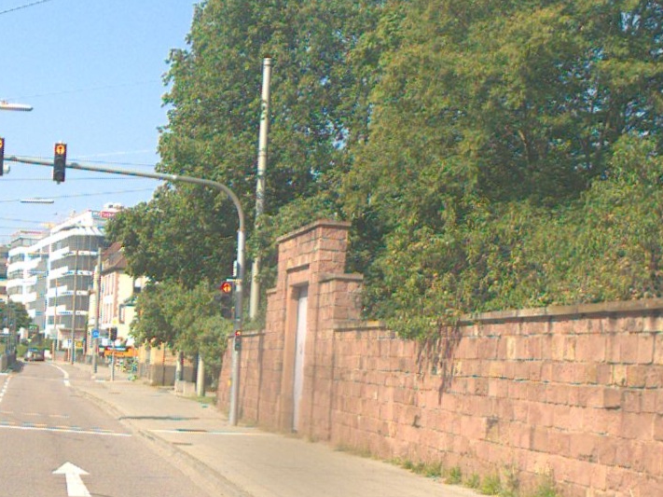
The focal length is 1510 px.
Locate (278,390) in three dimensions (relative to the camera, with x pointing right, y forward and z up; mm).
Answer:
(-1105, 31703, -2835)

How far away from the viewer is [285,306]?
1247 inches

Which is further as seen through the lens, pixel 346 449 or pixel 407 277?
pixel 346 449

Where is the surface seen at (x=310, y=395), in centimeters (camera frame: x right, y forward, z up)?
(-39, 2811, -261)

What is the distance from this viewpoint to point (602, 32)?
3544 cm

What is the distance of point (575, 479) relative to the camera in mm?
14855

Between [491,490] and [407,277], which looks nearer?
[491,490]

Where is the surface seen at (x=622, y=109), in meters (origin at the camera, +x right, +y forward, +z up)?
(6.54, 35.70, 2.98)

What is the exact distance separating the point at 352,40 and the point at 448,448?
1174 inches

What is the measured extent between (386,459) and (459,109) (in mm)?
15632

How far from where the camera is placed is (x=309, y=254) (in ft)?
95.9

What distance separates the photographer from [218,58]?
46.3 m

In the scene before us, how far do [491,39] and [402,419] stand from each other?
44.2ft

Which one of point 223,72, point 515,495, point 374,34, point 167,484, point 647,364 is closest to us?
point 647,364

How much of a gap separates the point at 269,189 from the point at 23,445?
22604 mm

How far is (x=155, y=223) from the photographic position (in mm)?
45816

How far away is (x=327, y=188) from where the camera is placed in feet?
143

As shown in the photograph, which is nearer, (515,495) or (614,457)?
(614,457)

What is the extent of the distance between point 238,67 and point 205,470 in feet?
92.1

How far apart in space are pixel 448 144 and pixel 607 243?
16.7 m

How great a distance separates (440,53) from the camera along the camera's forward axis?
34.9 metres

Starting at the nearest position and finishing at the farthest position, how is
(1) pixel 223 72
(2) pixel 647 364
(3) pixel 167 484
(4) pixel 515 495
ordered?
1. (2) pixel 647 364
2. (4) pixel 515 495
3. (3) pixel 167 484
4. (1) pixel 223 72

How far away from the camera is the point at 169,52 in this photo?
49.9 metres
